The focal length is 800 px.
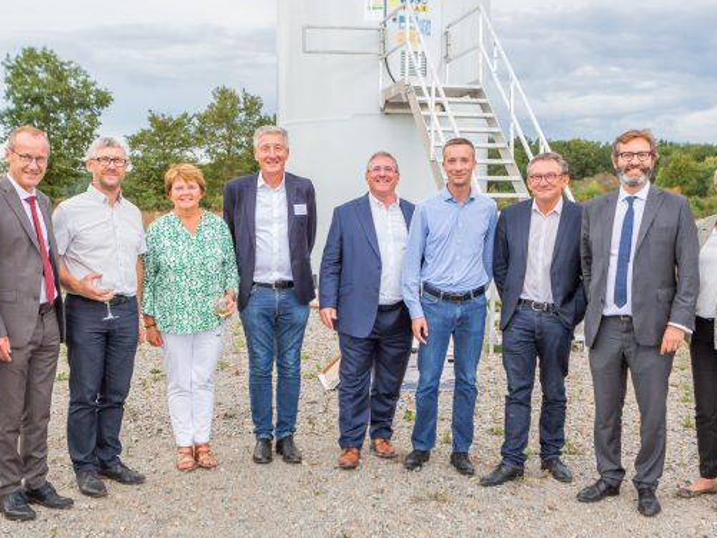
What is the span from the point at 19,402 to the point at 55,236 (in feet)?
3.45

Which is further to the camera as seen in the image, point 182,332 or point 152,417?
point 152,417

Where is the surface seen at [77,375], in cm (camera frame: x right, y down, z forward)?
(-187, 71, 522)

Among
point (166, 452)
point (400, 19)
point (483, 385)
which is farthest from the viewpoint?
point (400, 19)

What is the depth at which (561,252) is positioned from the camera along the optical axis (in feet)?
17.8

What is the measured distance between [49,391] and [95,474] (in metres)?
0.83

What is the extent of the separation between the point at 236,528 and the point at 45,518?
1218 millimetres

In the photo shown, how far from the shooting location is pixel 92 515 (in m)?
5.01

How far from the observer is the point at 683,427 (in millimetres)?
7474

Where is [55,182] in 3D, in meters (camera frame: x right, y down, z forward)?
(-12.85, -3.67, 33.03)

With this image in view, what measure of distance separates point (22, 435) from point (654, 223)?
420cm

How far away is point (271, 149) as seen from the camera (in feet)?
18.8

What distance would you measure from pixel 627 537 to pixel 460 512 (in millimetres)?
1005

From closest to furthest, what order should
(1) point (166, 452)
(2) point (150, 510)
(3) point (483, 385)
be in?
(2) point (150, 510), (1) point (166, 452), (3) point (483, 385)

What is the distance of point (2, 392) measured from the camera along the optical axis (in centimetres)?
471

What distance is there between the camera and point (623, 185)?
5119mm

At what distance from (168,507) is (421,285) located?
2312 mm

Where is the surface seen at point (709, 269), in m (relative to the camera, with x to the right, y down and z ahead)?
(2.20, 0.00, 5.17)

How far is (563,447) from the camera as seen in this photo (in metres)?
6.44

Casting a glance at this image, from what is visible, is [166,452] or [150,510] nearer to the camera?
[150,510]

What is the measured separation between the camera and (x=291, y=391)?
612 centimetres

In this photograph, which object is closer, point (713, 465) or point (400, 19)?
point (713, 465)

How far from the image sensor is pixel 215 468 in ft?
19.4
